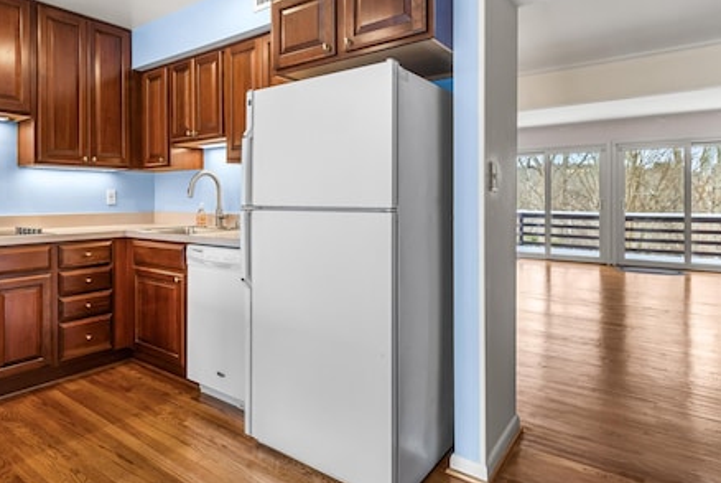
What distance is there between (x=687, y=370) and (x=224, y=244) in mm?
3046

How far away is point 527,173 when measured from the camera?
28.6 ft

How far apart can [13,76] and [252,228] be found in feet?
6.62

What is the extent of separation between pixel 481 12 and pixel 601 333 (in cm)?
318

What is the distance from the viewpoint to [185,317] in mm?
2829

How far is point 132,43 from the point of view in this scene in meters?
3.45

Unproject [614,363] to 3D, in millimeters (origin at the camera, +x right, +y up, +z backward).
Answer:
(1679, -798, -3544)

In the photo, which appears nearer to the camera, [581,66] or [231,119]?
[231,119]

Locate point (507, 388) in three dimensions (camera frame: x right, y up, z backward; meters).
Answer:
(0.67, -0.67, -2.40)

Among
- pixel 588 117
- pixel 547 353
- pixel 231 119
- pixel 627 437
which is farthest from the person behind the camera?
pixel 588 117

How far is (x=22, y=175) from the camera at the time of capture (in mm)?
3109

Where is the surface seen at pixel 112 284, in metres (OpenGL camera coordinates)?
(-1.63, -0.28, -3.08)

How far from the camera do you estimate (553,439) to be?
8.15 feet

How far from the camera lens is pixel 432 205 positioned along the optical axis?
2052 mm

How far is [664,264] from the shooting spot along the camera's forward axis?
25.3 ft

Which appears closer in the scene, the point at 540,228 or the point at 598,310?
the point at 598,310

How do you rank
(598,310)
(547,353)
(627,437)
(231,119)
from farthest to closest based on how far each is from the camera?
1. (598,310)
2. (547,353)
3. (231,119)
4. (627,437)

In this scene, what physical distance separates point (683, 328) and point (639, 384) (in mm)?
1648

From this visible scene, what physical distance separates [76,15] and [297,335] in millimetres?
2767

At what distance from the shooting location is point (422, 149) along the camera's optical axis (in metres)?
1.96

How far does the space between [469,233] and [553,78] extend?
398 centimetres

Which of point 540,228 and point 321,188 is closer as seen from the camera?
point 321,188

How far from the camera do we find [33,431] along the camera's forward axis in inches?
89.9
